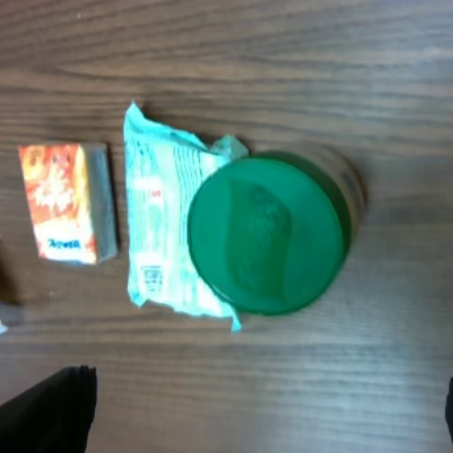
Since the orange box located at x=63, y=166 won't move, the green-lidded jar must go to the left in the image to meet it.
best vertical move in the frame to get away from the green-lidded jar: down
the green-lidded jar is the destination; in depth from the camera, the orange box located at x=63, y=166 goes closer
